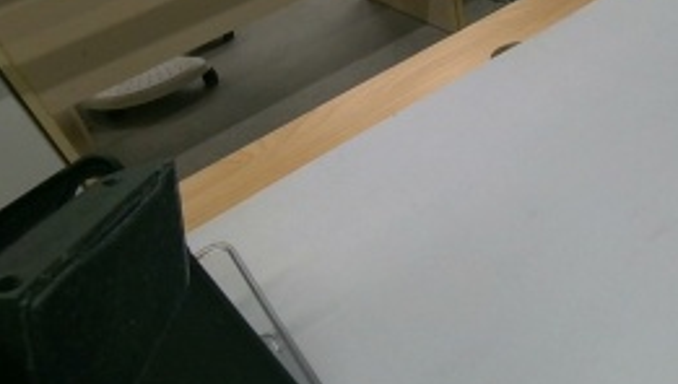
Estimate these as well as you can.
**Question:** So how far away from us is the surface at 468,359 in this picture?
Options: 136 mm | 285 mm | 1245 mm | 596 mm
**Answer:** 285 mm

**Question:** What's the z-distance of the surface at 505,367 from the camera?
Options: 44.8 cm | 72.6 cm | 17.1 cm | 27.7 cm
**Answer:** 27.7 cm

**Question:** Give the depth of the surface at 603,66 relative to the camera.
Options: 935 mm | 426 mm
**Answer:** 426 mm

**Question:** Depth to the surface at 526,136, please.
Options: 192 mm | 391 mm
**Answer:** 391 mm

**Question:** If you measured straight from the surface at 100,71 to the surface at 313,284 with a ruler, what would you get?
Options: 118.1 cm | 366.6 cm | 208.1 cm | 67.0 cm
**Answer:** 118.1 cm

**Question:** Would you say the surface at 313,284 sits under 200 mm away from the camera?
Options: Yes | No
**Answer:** No

